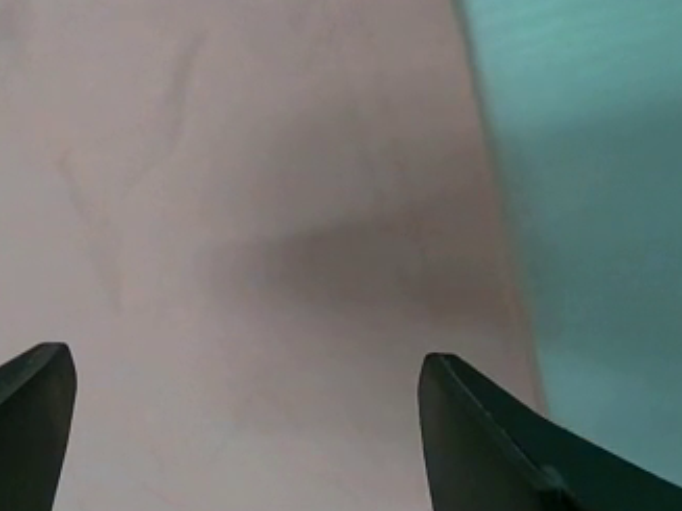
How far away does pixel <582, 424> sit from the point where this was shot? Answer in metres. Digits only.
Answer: 0.194
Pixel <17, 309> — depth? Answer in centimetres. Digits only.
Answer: 23.3
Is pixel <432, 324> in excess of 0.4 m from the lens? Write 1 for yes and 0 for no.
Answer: 0
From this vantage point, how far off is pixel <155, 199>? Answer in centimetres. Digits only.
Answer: 19.7
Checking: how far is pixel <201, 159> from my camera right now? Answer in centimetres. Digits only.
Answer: 18.7
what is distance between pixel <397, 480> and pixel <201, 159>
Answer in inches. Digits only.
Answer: 4.0
